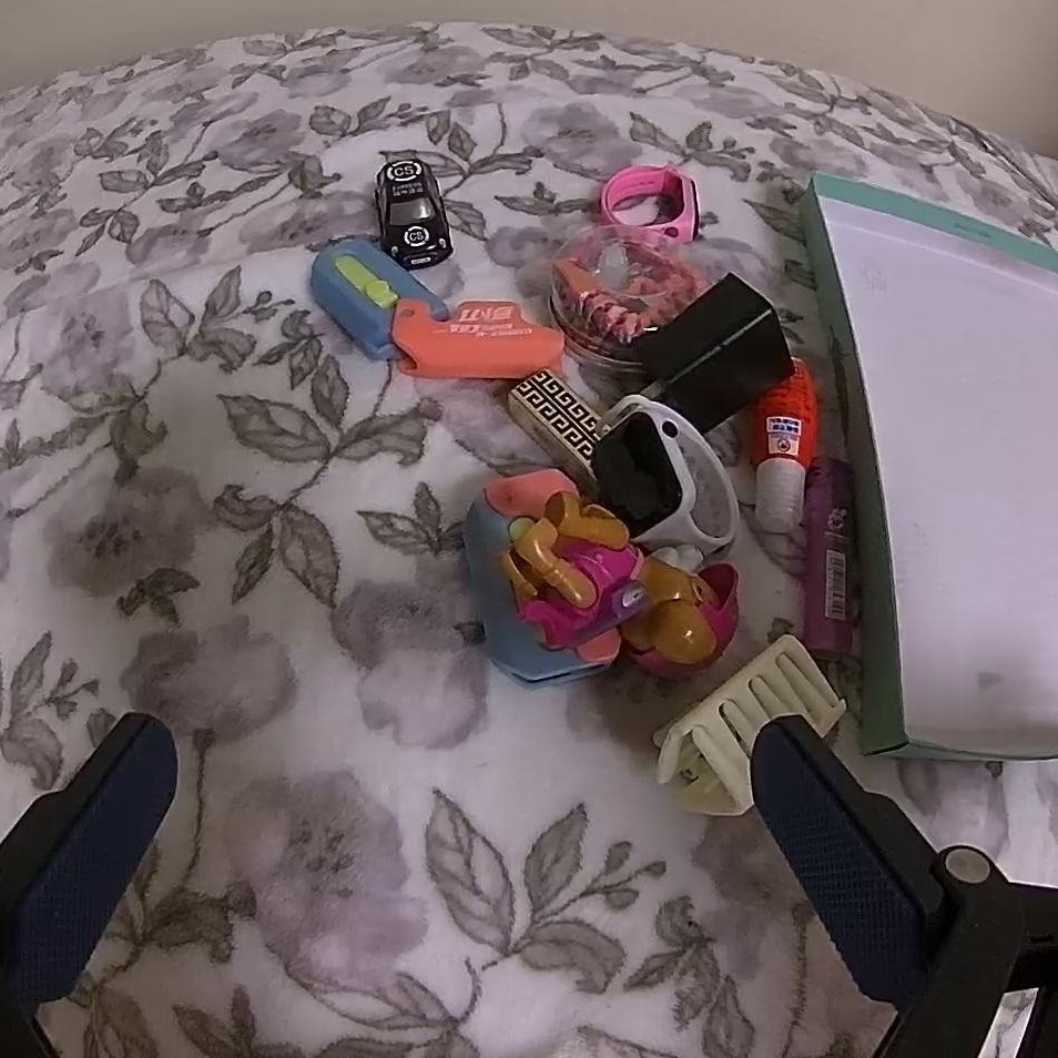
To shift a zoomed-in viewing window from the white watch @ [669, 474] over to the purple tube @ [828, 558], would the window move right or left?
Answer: right
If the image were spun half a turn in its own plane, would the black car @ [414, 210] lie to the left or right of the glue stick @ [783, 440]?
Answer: right
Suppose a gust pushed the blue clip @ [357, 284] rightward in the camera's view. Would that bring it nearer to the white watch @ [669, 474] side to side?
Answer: yes
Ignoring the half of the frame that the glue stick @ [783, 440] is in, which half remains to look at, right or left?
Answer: left
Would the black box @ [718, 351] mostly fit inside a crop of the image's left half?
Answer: no
